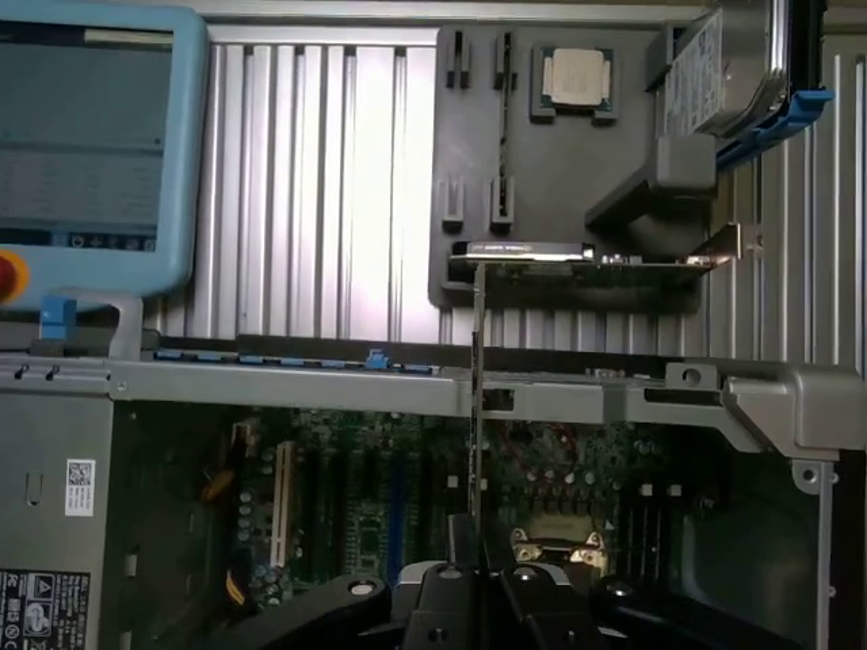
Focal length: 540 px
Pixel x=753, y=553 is 10.3cm above the work surface.
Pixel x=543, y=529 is 2.0cm above the work surface.
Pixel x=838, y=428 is 17.2cm above the work surface.
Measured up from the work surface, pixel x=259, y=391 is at 17.1cm.
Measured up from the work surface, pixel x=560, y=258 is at 8.4cm.
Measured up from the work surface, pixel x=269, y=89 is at 0.0cm.
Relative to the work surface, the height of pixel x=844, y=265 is 0.0cm.
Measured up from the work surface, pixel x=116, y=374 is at 17.1cm.
